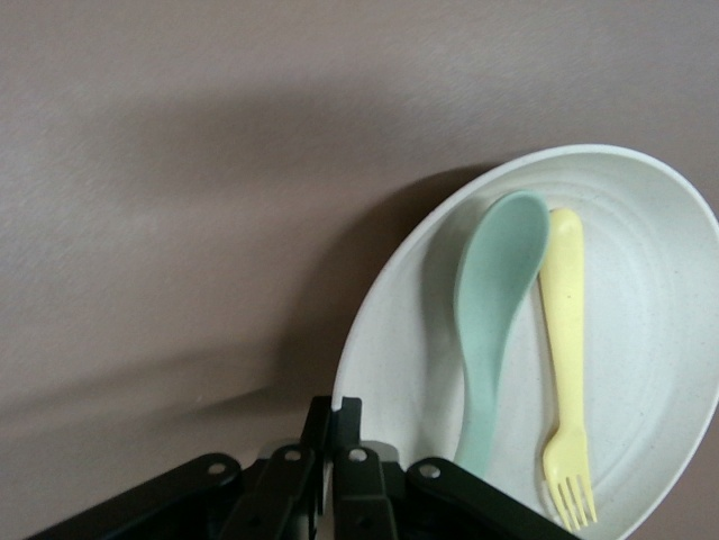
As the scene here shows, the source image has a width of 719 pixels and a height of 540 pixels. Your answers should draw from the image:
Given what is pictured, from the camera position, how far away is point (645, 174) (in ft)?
0.538

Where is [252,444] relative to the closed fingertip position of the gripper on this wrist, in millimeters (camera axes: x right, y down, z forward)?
(-34, 5, 8)

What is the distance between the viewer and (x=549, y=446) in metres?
0.206

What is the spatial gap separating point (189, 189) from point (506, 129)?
125 mm

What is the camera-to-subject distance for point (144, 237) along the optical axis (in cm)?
14.4

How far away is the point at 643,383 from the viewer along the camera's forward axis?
0.216 metres

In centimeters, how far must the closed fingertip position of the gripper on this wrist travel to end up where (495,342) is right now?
7.2

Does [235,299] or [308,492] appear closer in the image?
[308,492]

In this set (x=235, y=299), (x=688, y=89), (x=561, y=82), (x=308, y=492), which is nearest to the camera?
(x=308, y=492)

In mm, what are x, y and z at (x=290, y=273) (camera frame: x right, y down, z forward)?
(-27, 0, 162)

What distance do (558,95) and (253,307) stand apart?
152 millimetres

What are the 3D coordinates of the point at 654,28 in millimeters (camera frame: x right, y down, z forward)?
(127, -107, 188)

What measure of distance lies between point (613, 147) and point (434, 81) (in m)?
0.069

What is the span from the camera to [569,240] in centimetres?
17.8

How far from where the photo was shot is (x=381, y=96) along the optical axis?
0.520ft

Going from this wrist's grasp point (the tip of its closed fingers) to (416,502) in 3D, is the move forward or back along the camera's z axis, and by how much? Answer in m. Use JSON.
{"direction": "back", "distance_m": 0.057}

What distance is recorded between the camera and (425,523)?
0.108 meters

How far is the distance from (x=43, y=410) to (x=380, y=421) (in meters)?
0.118

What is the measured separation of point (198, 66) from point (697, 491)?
1.159ft

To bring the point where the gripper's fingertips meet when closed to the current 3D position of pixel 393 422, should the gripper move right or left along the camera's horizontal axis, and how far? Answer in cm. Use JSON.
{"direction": "right", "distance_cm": 2.3}

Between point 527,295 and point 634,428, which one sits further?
point 634,428

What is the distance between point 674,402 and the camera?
0.704ft

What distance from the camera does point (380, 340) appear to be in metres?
0.162

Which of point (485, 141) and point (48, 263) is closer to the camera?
point (48, 263)

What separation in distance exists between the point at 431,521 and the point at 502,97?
0.153 metres

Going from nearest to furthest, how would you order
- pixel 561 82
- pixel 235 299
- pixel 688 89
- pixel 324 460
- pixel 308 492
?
pixel 308 492
pixel 324 460
pixel 235 299
pixel 561 82
pixel 688 89

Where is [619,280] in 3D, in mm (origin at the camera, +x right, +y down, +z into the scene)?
(118, 3, 199)
